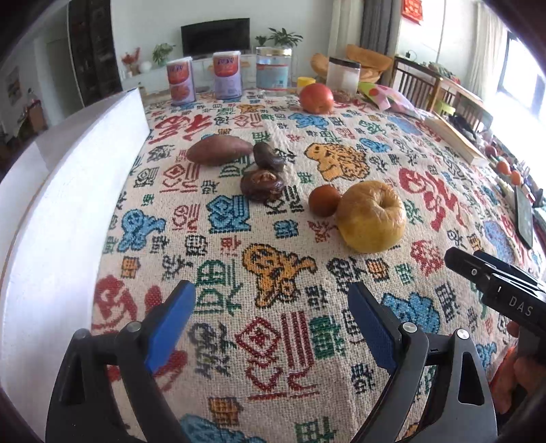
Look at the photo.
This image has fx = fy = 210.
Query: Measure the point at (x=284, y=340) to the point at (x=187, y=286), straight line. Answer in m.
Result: 0.080 meters
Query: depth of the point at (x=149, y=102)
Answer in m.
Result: 1.857 meters
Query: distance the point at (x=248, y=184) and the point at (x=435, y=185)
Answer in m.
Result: 0.290 meters
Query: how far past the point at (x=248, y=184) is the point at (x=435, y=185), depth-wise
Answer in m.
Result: 0.049 meters
